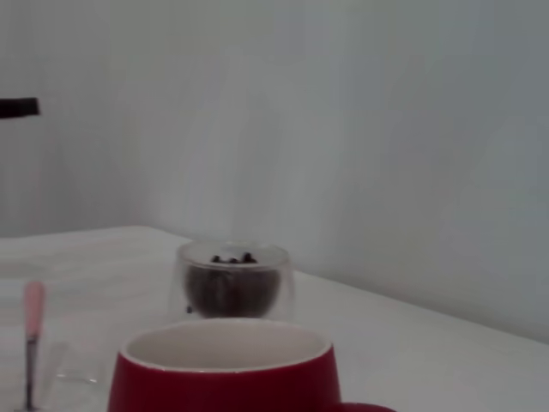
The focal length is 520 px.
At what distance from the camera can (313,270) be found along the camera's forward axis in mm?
618

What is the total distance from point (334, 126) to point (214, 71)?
0.20m

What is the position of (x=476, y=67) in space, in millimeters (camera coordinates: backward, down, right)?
(-463, -124, 173)

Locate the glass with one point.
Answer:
[233,281]

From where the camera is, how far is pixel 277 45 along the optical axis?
60.2cm

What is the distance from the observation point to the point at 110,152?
840mm

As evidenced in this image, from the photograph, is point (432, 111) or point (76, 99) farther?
point (76, 99)

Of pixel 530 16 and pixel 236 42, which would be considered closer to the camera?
pixel 530 16

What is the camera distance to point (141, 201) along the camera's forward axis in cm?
80.5

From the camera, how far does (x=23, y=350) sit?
40.8cm

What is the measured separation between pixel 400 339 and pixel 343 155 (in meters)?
0.21

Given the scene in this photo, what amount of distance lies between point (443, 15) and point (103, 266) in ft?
1.49

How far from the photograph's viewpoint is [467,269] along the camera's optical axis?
49.7 cm

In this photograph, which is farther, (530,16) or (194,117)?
(194,117)

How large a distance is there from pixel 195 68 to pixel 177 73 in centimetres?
3.4

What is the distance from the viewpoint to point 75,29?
2.800ft

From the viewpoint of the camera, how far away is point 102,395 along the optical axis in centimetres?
35.4

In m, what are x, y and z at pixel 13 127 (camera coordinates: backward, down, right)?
(-1.027, -0.156, -0.523)
